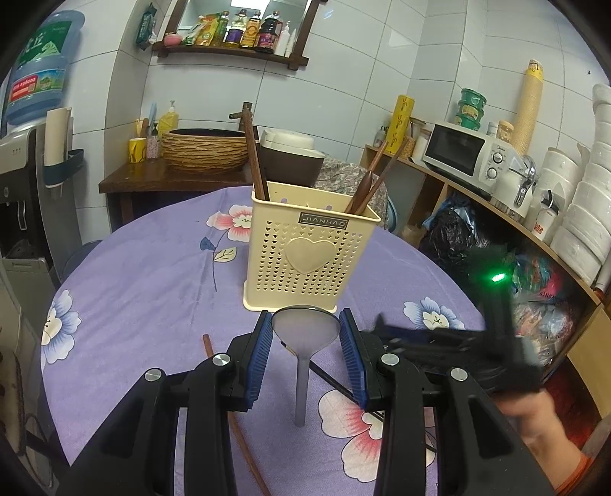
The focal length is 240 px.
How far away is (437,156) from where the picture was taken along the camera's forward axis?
3.088 ft

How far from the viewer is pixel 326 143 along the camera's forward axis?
4.027 feet

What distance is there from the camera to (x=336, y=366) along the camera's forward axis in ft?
0.846

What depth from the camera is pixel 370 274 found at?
441 millimetres

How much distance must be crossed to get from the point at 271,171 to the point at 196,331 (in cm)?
64.4

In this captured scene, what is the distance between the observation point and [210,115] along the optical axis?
931 mm

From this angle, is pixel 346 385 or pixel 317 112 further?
pixel 317 112

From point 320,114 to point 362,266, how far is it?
3.376 feet

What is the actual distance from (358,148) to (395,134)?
0.274m

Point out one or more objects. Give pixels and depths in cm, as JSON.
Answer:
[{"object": "cream utensil holder", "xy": [307, 243], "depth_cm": 25.3}, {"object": "grey ladle", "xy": [306, 335], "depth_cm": 12.2}]

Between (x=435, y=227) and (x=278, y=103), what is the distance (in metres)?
0.951

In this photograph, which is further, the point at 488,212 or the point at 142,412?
the point at 488,212

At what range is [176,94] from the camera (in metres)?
0.799

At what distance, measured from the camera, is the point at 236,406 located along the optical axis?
0.208 ft

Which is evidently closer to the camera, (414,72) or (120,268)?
(120,268)

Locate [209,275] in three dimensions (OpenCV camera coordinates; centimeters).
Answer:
(-14.5, 2.9, 33.2)

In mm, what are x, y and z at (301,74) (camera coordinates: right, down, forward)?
(-24, -935, 942)

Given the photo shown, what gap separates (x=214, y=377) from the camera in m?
0.065
